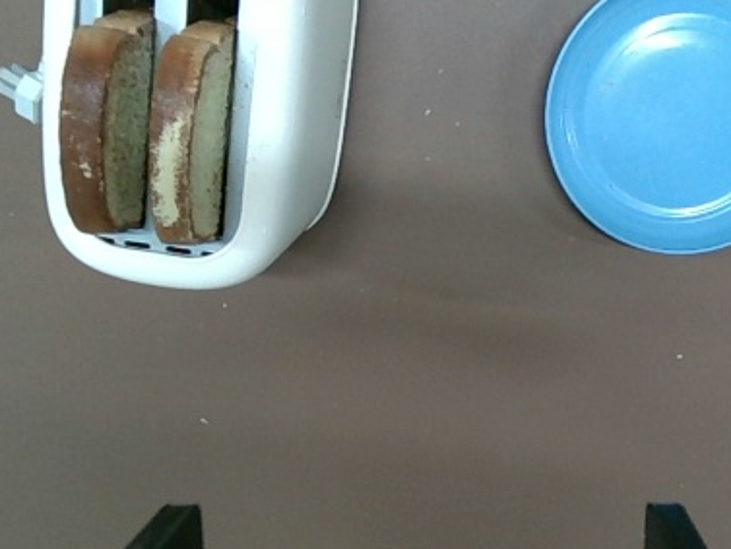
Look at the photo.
Horizontal move in the image needed to bring the blue plate at <689, 105> to the crusty brown bread slice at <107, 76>: left.
Pushing the crusty brown bread slice to the blue plate at <689, 105> moves it, in depth from the camera, farther
